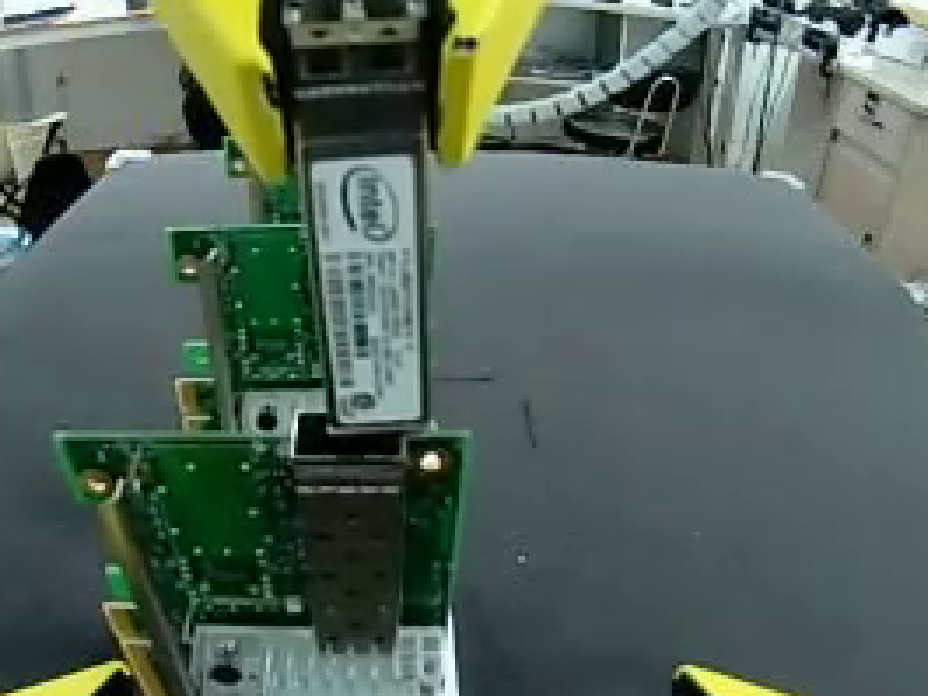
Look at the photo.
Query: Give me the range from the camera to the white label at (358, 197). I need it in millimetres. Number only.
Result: 88
